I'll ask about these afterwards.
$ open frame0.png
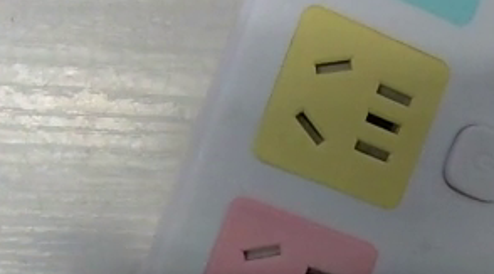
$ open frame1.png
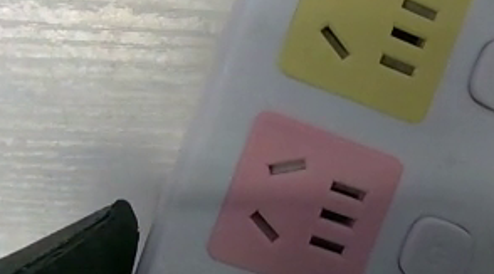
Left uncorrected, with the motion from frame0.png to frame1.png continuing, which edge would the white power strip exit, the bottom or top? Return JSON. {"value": "top"}
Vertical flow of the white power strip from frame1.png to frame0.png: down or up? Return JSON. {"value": "down"}
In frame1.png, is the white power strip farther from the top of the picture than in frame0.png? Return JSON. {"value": "no"}
